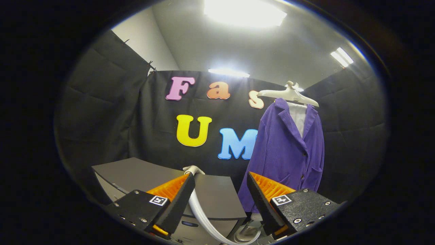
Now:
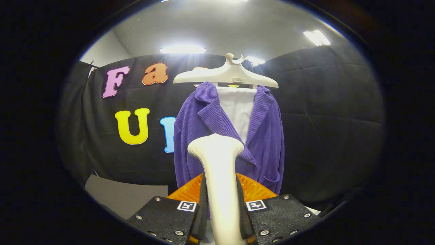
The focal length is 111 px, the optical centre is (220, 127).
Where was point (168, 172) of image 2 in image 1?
hidden
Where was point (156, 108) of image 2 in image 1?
[218, 119]
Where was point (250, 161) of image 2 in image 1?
[306, 150]
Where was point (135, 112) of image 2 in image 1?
[197, 119]
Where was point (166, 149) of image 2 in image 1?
[220, 155]
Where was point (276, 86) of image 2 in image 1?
[317, 105]
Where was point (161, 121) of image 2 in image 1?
[221, 130]
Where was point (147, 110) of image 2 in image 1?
[210, 119]
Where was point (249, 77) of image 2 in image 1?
[302, 98]
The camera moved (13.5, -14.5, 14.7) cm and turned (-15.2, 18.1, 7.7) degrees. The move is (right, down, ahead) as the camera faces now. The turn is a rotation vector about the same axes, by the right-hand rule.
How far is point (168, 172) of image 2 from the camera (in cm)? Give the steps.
Same point in image 1: hidden, so can't triangulate
Estimated depth ~ 78.2 cm
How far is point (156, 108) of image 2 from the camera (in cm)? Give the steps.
Same point in image 1: (218, 119)
Lens distortion: too large to triangulate
Estimated depth ~ 72.3 cm
